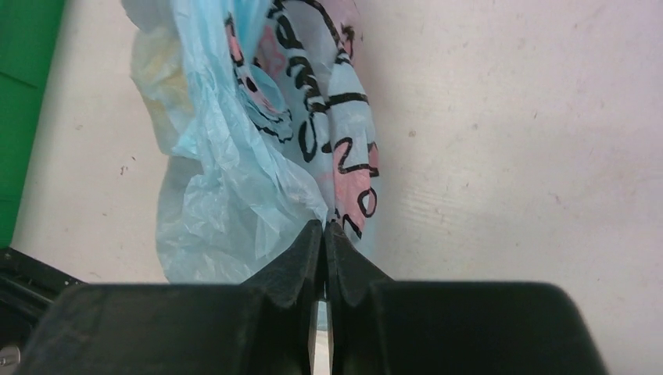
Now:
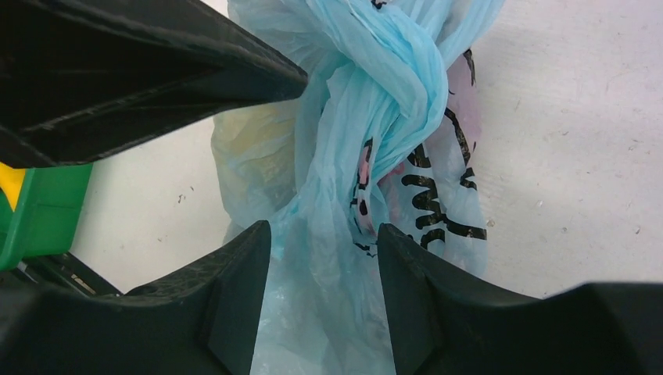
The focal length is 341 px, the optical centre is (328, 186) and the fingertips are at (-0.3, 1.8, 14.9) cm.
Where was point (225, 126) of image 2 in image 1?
[134, 55]
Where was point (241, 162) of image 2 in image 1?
[154, 84]
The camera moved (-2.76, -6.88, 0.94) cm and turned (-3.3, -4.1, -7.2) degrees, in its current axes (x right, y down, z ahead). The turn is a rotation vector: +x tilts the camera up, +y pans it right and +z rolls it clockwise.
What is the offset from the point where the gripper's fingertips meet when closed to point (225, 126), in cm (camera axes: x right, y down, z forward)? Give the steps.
In image 1: (134, 55)
Lens distortion: small
Without the rotation = (134, 55) rotated by (3.3, 4.1, 7.2) degrees = (179, 15)
Shift in y = 15 - 126 = -111 px
Pixels from centre = 15 - 186 = -171 px
Depth = (focal length · move down - pixels from centre · move ahead) / shift = (341 · (-6.88) - (-171) · 0.94) / (-111) = (-2346.08 - (-160.74)) / (-111) = -2185.34 / (-111) = 19.7 cm
Right of the camera = (x - centre x) · depth / focal length = (225 - 328) · 19.7 / 341 = -6.0 cm
Down from the camera = (y - centre y) · depth / focal length = (126 - 186) · 19.7 / 341 = -3.5 cm
From the fingertips = (right, down, depth) - fingertips = (-6.0, -3.5, 19.7) - (-0.3, 1.8, 14.9) = (-5.7, -5.3, 4.8) cm
If I closed now, would that point be between the fingertips? no
